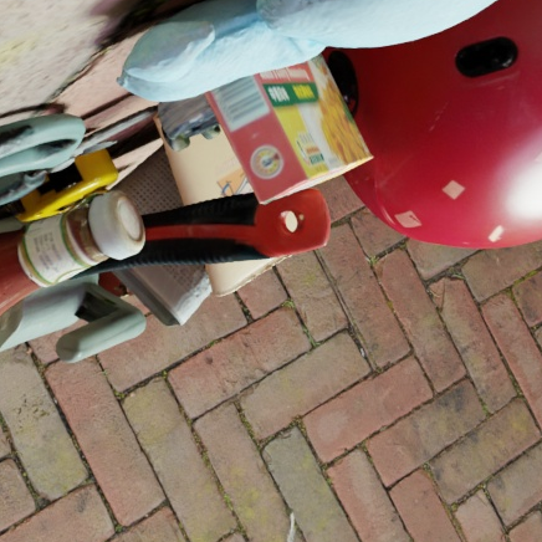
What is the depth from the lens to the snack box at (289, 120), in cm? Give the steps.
Edge pixels: (262, 73), (316, 186)
True size parallel to the image plane ≈ 5.9 cm
Apparent size = √((316 − 262)² + (186 − 73)²) = 125 px
Focal length ≈ 1140 px
Depth = focal length × true size ÷ apparent size = 1140 × 5.9 ÷ 125 = 53.8 cm
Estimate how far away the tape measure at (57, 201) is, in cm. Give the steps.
Edge pixels: (15, 217), (116, 167)
True size parallel to the image plane ≈ 6.4 cm
Apparent size = √((116 − 15)² + (217 − 167)²) = 113 px
Depth = focal length × true size ÷ apparent size = 1140 × 6.4 ÷ 113 = 64.6 cm
